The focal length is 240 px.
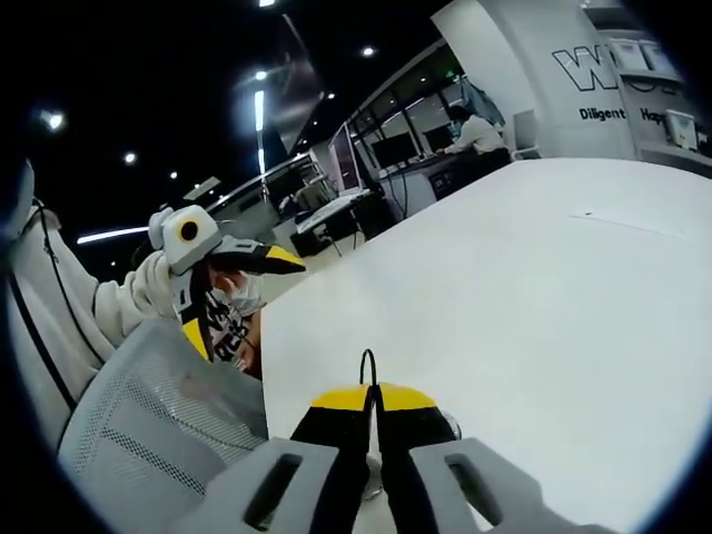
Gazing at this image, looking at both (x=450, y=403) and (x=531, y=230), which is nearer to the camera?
(x=450, y=403)

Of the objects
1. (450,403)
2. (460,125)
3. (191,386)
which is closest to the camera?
(450,403)

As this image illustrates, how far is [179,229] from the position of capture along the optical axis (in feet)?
0.661

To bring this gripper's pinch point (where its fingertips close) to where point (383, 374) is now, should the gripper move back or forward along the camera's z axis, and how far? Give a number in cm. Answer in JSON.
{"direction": "forward", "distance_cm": 10.3}

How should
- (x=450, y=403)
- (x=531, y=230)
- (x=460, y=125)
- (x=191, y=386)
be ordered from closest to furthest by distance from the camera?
(x=450, y=403) → (x=191, y=386) → (x=531, y=230) → (x=460, y=125)

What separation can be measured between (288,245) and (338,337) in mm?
3795

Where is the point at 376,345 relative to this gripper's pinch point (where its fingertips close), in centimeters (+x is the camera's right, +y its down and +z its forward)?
(0.9, 2.5, 14.8)

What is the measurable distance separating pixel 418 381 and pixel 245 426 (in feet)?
0.719

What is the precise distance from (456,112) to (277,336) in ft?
7.824

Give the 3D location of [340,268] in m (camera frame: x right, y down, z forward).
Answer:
(-0.060, -0.011, 0.557)

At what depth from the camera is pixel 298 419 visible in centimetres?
21.2

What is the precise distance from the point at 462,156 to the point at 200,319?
2.151m

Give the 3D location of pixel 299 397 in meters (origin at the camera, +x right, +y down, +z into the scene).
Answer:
(-0.078, 0.147, 0.243)

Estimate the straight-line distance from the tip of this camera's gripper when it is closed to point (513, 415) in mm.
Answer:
115

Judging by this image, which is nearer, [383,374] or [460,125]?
[383,374]

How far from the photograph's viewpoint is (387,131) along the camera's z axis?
3.913m

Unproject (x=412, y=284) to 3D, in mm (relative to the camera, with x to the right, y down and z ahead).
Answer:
(72, 17, 361)

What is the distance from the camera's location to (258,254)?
0.818 feet

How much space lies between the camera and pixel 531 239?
30.8 centimetres

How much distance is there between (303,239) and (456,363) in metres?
3.814

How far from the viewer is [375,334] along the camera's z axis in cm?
29.3

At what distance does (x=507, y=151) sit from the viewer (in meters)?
1.563

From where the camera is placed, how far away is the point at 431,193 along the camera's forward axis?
1.969 metres

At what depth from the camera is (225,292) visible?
0.922 feet

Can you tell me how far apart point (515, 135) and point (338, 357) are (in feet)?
7.938

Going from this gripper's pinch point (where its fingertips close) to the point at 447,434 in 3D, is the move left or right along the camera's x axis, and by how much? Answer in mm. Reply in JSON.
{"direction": "right", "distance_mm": 22}

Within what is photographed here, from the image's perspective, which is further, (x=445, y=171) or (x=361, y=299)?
(x=445, y=171)
